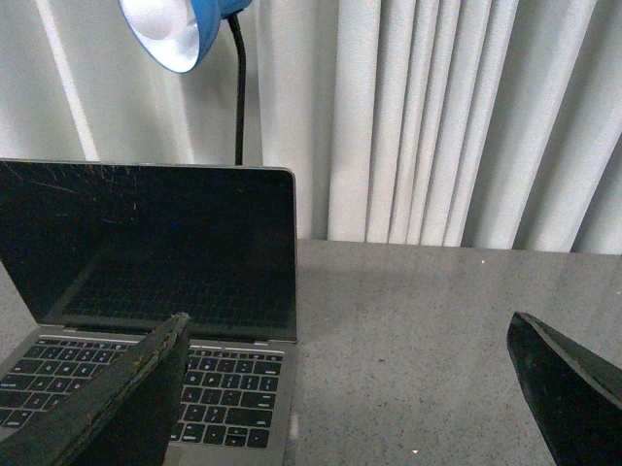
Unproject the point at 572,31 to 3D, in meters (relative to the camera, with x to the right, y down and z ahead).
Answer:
(0.299, -0.237, 0.439)

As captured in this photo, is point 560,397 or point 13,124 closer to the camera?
point 560,397

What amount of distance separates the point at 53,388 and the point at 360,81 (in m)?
0.48

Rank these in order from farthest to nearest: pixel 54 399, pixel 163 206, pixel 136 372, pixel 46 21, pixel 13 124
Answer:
pixel 13 124, pixel 46 21, pixel 54 399, pixel 163 206, pixel 136 372

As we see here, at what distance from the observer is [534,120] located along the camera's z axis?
0.50 m

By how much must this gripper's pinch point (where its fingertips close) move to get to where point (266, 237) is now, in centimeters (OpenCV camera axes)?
(-4.8, -2.3, 24.8)

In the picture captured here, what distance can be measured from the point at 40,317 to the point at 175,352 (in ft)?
1.50

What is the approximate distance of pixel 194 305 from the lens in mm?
406

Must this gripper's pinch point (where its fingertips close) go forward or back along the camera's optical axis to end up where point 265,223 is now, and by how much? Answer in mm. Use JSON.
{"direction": "forward", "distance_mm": 240}

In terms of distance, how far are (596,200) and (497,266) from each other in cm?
18.2

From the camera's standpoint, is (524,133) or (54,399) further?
(524,133)

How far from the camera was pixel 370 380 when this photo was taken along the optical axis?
39.5cm

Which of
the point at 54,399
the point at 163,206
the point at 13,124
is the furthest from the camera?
the point at 13,124

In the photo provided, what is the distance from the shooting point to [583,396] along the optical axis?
0.08m

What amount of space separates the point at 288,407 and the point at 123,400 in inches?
12.59

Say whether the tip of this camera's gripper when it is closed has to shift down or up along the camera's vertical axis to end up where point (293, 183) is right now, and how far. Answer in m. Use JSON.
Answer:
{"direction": "up", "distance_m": 0.066}

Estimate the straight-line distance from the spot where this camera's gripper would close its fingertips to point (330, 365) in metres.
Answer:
0.33

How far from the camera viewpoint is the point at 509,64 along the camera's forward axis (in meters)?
0.49

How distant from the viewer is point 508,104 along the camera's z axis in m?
0.52

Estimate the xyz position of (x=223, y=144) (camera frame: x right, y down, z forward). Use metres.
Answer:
(-0.133, -0.140, 0.579)

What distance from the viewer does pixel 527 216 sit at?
0.61m

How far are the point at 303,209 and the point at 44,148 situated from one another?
0.42 metres

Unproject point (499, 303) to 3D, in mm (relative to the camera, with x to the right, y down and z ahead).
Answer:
(243, 85, 499)

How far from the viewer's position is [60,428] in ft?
0.20

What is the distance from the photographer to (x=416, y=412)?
0.36 meters

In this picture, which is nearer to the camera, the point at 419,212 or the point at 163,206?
the point at 163,206

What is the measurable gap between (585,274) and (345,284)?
351 mm
